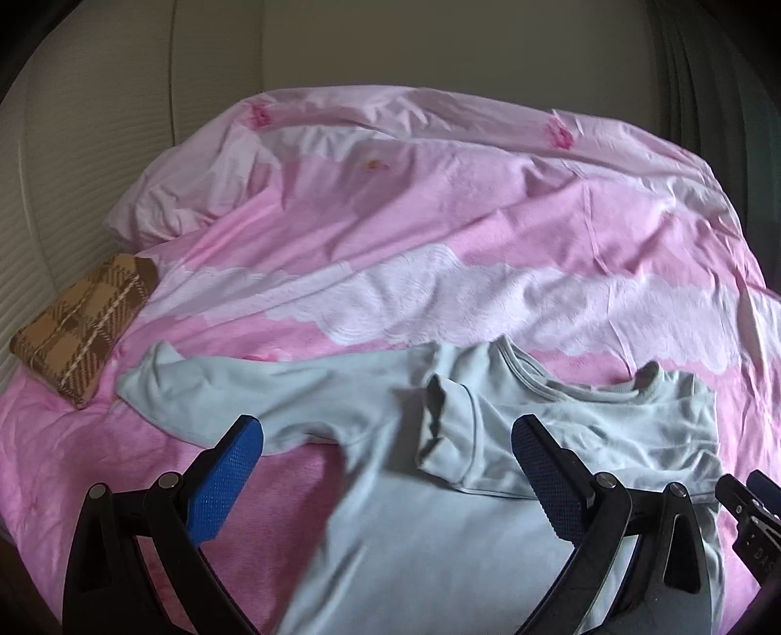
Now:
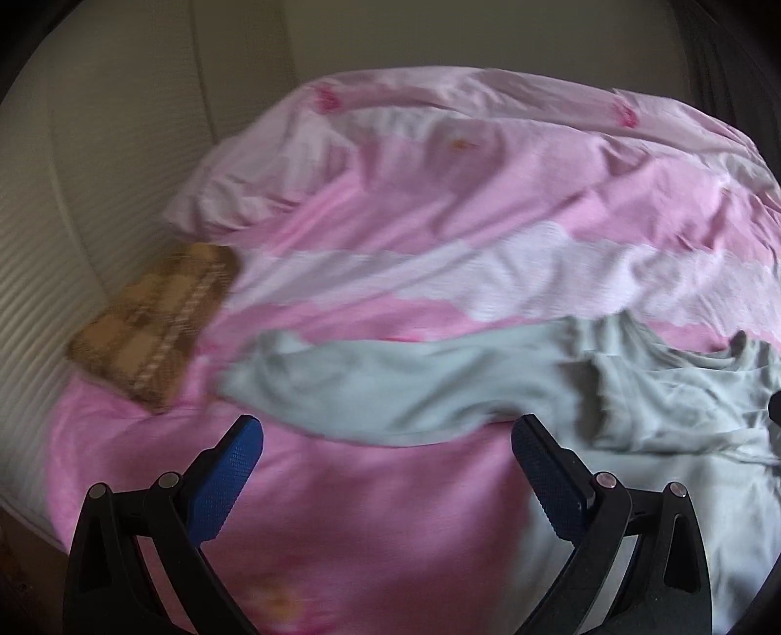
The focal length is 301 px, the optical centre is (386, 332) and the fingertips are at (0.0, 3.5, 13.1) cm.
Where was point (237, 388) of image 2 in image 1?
[129, 390]
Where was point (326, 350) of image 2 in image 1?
[190, 363]
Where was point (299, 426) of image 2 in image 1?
[163, 427]
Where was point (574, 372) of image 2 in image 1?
[407, 400]
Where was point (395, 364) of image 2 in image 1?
[242, 380]
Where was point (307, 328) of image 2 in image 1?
[190, 342]
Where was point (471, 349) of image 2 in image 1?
[318, 370]
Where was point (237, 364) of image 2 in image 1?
[132, 370]
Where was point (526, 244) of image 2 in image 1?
[407, 267]
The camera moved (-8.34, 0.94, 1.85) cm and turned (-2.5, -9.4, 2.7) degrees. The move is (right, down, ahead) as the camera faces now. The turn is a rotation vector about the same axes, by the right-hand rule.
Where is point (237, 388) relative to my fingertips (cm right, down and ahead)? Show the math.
In image 1: (129, 390)
Lens distortion: too large to triangulate
Depth by eye ≈ 23.0 cm
Right of the camera ≈ -12.6 cm
Down from the camera ≈ 4.8 cm
Offset = (right, down, depth) − fingertips = (-12.6, 4.8, 23.0) − (0.0, 3.5, 13.1) = (-12.6, 1.3, 9.9) cm
Is that point where the fingertips would close? no
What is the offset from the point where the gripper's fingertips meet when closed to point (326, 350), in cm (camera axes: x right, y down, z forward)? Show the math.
In image 1: (190, 363)
Lens distortion: too large to triangulate
Depth by eye ≈ 22.9 cm
Right of the camera = (x − centre x) × depth / focal length = (326 − 386) × 22.9 / 301 = -4.6 cm
Down from the camera = (y − centre y) × depth / focal length = (350 − 332) × 22.9 / 301 = 1.4 cm
Offset = (right, down, depth) − fingertips = (-4.6, 1.4, 22.9) − (0.0, 3.5, 13.1) = (-4.6, -2.1, 9.8) cm
Is that point where the fingertips would close? no
